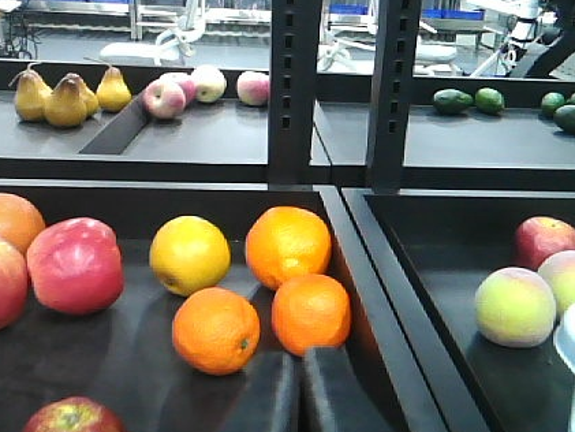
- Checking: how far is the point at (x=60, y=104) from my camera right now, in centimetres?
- 127.8 centimetres.
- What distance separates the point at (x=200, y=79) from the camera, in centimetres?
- 152.5 centimetres.
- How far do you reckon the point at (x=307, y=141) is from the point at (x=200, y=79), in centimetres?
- 72.2 centimetres.
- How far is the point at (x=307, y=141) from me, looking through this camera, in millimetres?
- 871 millimetres.
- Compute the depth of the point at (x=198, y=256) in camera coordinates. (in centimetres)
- 68.2 centimetres.
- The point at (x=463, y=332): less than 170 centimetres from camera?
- Yep.
